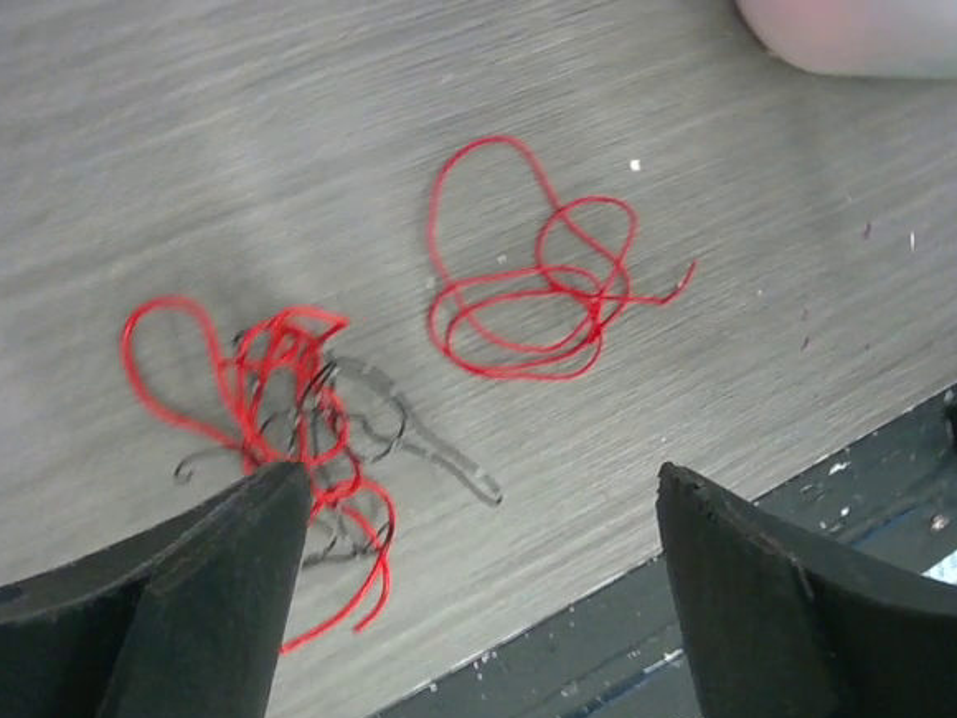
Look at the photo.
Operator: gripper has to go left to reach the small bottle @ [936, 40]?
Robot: No.
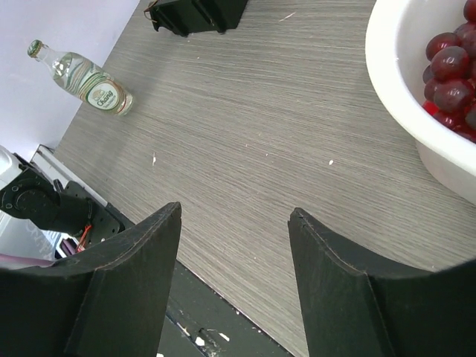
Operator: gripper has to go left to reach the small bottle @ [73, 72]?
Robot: Yes.
